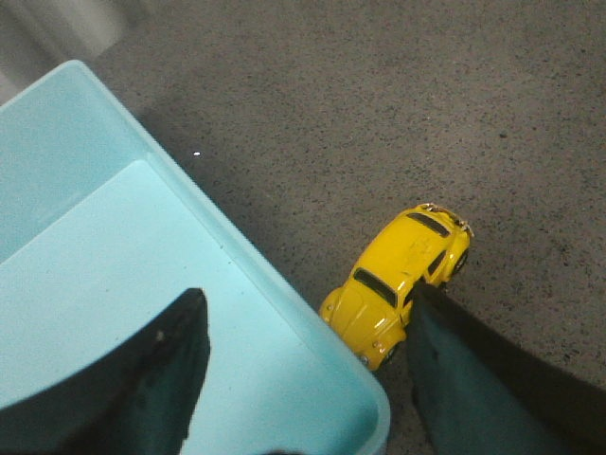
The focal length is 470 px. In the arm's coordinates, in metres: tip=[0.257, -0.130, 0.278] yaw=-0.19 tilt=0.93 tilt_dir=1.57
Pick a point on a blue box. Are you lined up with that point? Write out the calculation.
Blue box: pixel (141, 284)
Going straight down, the gripper lands at: (365, 428)
Error right in the image ≈ -0.152 m
Error up in the image ≈ 0.093 m
Image right, in the arm's axes = (cos(yaw), sin(yaw)) = (cos(-0.19), sin(-0.19)) = (0.982, -0.189)
Image up, in the arm's axes = (-sin(yaw), cos(yaw)) = (0.189, 0.982)
Move = error right · image right + error up · image up = -0.152 · (0.982, -0.189) + 0.093 · (0.189, 0.982) = (-0.132, 0.120) m
New position = tip + move = (0.257, -0.130) + (-0.132, 0.120) = (0.125, -0.010) m
Distance to move = √((-0.132)² + 0.120²) = 0.178 m
Lined up (within 0.02 m)? 0.178 ≥ 0.02, so no
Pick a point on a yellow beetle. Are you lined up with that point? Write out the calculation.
Yellow beetle: pixel (397, 284)
Going straight down, the gripper lands at: (365, 428)
Error right in the image ≈ 0.024 m
Error up in the image ≈ 0.063 m
Image right, in the arm's axes = (cos(yaw), sin(yaw)) = (cos(-0.19), sin(-0.19)) = (0.982, -0.189)
Image up, in the arm's axes = (-sin(yaw), cos(yaw)) = (0.189, 0.982)
Move = error right · image right + error up · image up = 0.024 · (0.982, -0.189) + 0.063 · (0.189, 0.982) = (0.035, 0.057) m
New position = tip + move = (0.257, -0.130) + (0.035, 0.057) = (0.292, -0.073) m
Distance to move = √(0.035² + 0.057²) = 0.067 m
Lined up (within 0.02 m)? 0.067 ≥ 0.02, so no
